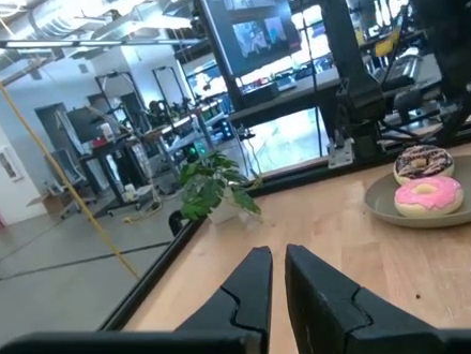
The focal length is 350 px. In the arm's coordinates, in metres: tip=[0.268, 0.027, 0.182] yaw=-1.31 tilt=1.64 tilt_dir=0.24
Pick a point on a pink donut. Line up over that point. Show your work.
Pink donut: at (428, 195)
Going straight down, the gripper lands: below the image
Offset right in the image ≈ 0.186 m
Offset up in the image ≈ 0.315 m
Image right, in the arm's axes = (cos(yaw), sin(yaw)) = (cos(-1.31), sin(-1.31)) = (0.258, -0.966)
Image up, in the arm's axes = (-sin(yaw), cos(yaw)) = (0.966, 0.258)
Move = offset right × image right + offset up × image up = 0.186 × (0.258, -0.966) + 0.315 × (0.966, 0.258) = (0.352, -0.098) m
New position = tip + move = (0.268, 0.027) + (0.352, -0.098) = (0.620, -0.071) m
Distance to move = √(0.352² + (-0.098)²) = 0.365 m
Lined up before the move (within 0.02 m)? 0.365 ≥ 0.02, so no
